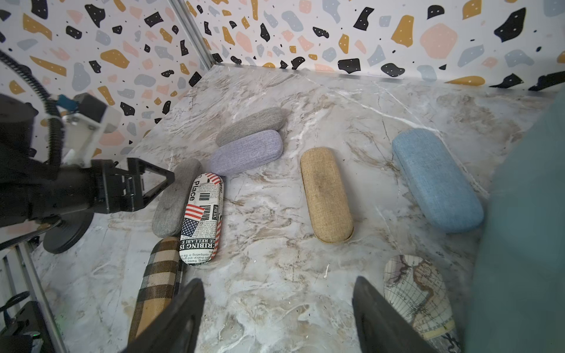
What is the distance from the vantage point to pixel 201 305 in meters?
0.093

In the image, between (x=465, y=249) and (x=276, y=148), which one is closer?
(x=465, y=249)

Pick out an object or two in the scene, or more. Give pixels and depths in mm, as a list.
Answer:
- map-print case [415, 299]: 206 mm
- blue case [437, 179]: 263 mm
- tan case [325, 196]: 297 mm

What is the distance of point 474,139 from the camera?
12.45 inches

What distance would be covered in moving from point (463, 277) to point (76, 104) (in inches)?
20.05

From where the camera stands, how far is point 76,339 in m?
0.328

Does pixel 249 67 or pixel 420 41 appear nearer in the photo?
pixel 420 41

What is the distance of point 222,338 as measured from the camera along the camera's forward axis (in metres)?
0.269

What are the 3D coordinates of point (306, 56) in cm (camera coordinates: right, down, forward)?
(7.8, -30.5, 54.5)

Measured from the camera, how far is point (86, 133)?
10.00 inches

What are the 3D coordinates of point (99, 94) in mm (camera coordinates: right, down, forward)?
(-492, -208, 544)

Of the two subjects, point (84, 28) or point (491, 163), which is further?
point (84, 28)

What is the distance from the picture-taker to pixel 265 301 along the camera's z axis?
0.278 meters

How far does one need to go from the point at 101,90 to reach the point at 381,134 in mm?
718

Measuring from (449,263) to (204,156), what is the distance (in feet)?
1.556

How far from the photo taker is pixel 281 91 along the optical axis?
0.522 meters

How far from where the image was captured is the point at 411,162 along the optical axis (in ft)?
0.948

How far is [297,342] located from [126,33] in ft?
2.565
